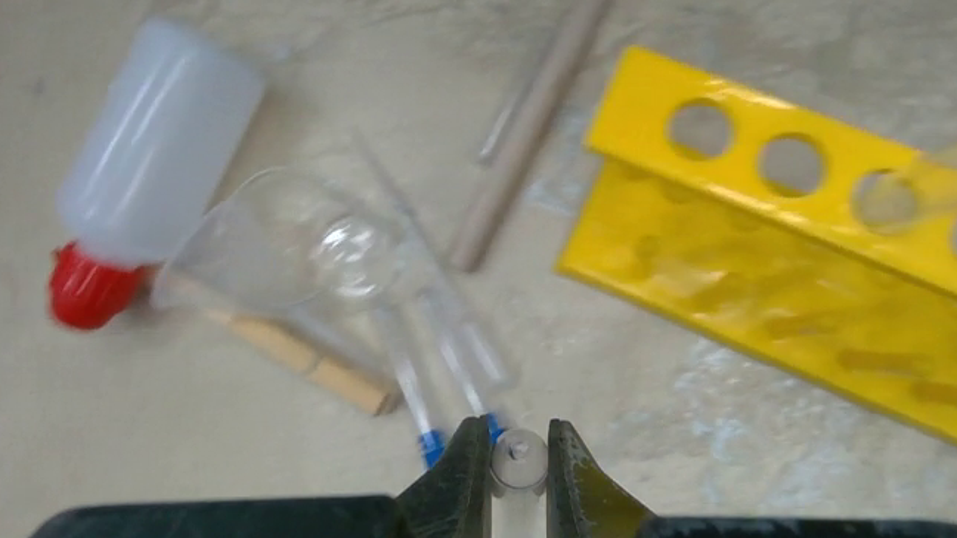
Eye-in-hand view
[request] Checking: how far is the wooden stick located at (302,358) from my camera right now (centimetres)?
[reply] 30.2 centimetres
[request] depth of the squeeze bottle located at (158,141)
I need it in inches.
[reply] 11.3 inches
